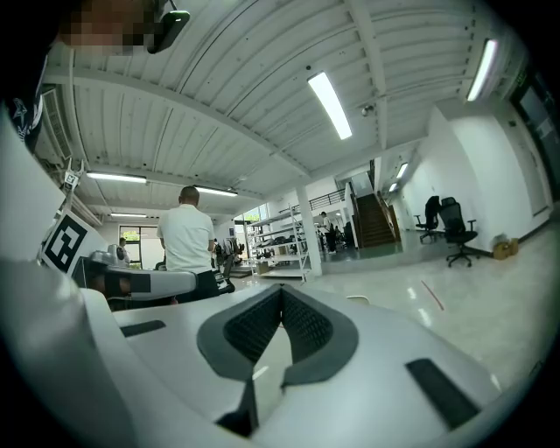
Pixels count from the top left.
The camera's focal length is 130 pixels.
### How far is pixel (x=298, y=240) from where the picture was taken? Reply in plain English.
Pixel (x=298, y=240) sits about 3.60 meters away.

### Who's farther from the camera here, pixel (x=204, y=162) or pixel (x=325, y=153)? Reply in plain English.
It's pixel (x=325, y=153).

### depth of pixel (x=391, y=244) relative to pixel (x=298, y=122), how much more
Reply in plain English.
About 1.55 meters.

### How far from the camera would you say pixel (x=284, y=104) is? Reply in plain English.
Pixel (x=284, y=104) sits about 1.48 meters away.

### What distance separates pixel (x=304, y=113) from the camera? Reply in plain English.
Close to 1.67 meters.

